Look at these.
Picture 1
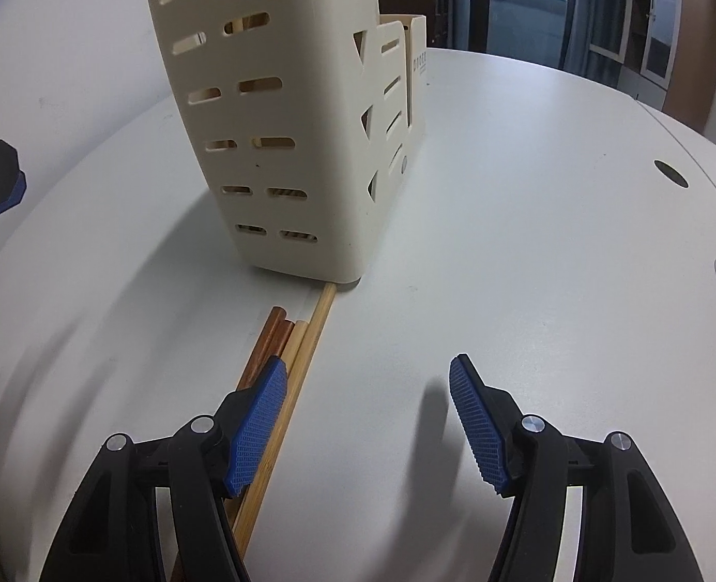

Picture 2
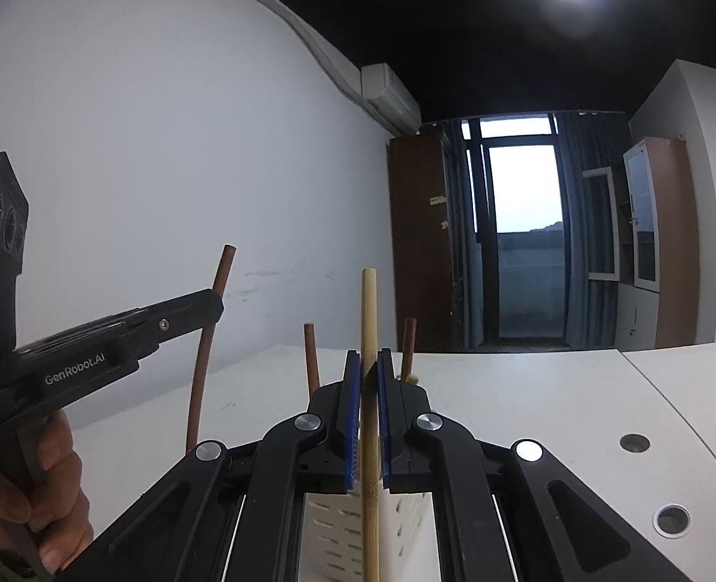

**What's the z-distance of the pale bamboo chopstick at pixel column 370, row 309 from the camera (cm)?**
13.3 centimetres, roughly.

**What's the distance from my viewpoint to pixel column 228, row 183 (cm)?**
Looks like 95.0 centimetres.

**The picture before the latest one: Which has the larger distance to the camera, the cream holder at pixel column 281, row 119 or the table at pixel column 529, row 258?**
That would be the table.

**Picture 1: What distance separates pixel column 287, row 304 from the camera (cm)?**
Somewhere near 14.9 centimetres.

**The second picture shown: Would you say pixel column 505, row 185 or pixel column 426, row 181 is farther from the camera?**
I think pixel column 505, row 185.

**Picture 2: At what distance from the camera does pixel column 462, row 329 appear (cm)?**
Estimated at 257.7 centimetres.

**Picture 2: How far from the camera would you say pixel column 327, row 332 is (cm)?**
Around 148.4 centimetres.

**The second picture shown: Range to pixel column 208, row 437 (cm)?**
It's 47.6 centimetres away.

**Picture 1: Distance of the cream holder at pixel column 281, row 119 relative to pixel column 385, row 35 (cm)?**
They're about 6.6 centimetres apart.

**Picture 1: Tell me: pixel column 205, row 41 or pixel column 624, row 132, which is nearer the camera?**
Pixel column 205, row 41, by the look of it.

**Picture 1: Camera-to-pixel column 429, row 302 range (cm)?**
Depth: 14.3 centimetres.

